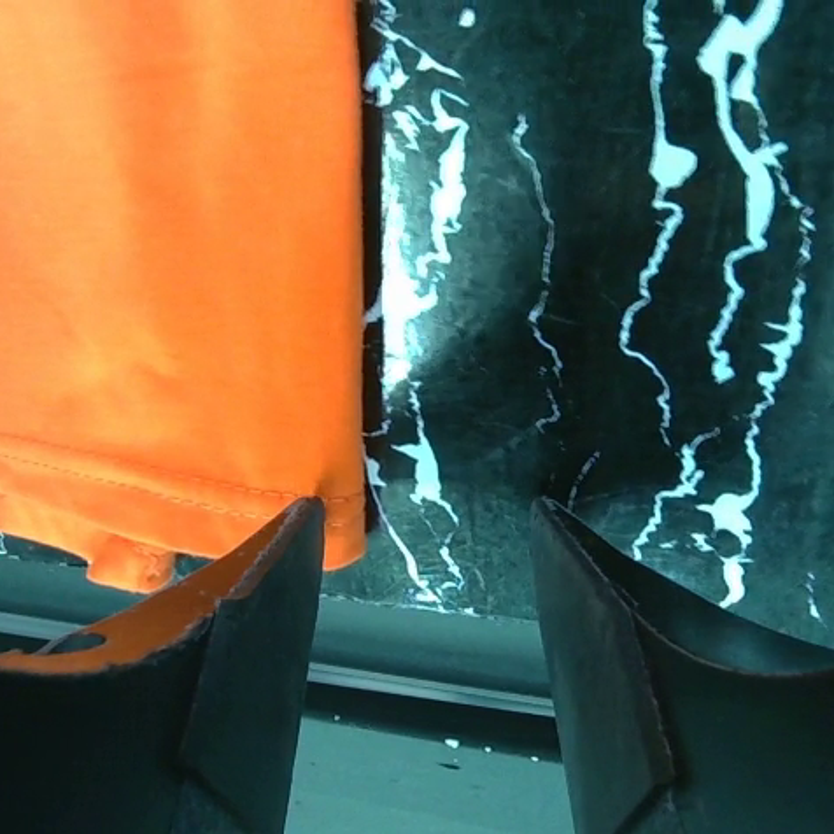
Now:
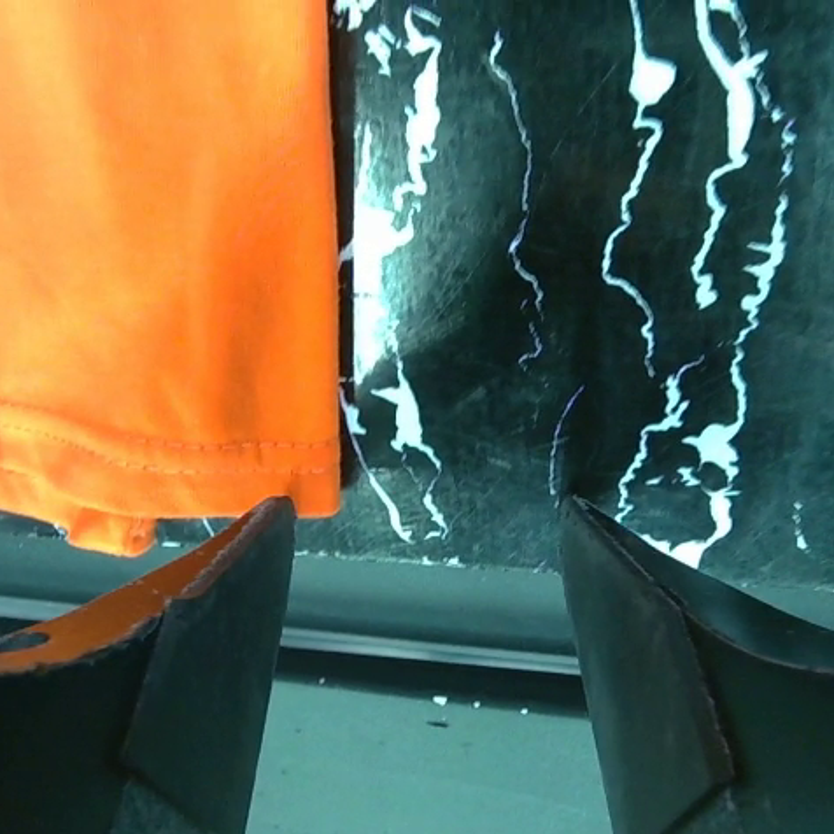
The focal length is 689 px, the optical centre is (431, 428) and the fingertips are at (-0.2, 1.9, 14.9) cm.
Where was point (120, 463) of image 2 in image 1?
[142, 499]
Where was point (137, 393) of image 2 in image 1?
[159, 433]
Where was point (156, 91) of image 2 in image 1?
[191, 161]
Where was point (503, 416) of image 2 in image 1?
[520, 476]
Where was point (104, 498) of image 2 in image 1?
[125, 532]
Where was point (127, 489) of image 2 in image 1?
[147, 524]
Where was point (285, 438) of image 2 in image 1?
[306, 482]
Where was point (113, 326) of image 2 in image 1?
[141, 373]
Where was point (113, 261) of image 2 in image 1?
[143, 313]
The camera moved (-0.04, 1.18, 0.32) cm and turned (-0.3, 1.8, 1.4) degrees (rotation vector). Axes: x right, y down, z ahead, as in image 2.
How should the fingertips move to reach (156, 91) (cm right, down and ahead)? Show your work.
Same point in image 1: (191, 161)
Lens distortion: small
Without the rotation = (191, 161) rotated by (0.3, -1.8, -1.4) degrees = (159, 160)
Shift in y = 160 - 91 = 69 px
Pixels from centre = 160 - 428 = -268 px
Depth = (focal length * move down - pixels from centre * move ahead) / shift = (689 * 1.18 - (-268) * 0.32) / 69 = (813.02 - (-85.76)) / 69 = 898.78 / 69 = 13.0 cm
Right of the camera = (x - centre x) * depth / focal length = (156 - 431) * 13.0 / 689 = -5.2 cm
Down from the camera = (y - centre y) * depth / focal length = (91 - 428) * 13.0 / 689 = -6.4 cm
From the fingertips = (right, down, depth) - fingertips = (-5.2, -6.4, 13.0) - (-0.2, 1.9, 14.9) = (-5.0, -8.3, -1.9) cm
Between the fingers? no
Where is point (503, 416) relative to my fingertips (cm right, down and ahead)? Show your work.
Same point in image 1: (520, 476)
Lens distortion: small
Without the rotation = (520, 476) rotated by (0.3, -1.8, -1.4) degrees = (499, 470)
Shift in y = 470 - 416 = 54 px
Pixels from centre = 470 - 428 = 42 px
Depth = (focal length * move down - pixels from centre * move ahead) / shift = (689 * 1.18 - 42 * 0.32) / 54 = (813.02 - 13.44) / 54 = 799.58 / 54 = 14.8 cm
Right of the camera = (x - centre x) * depth / focal length = (503 - 431) * 14.8 / 689 = 1.5 cm
Down from the camera = (y - centre y) * depth / focal length = (416 - 428) * 14.8 / 689 = -0.3 cm
From the fingertips = (right, down, depth) - fingertips = (1.5, -0.3, 14.8) - (-0.2, 1.9, 14.9) = (1.7, -2.2, -0.1) cm
Between the fingers? no
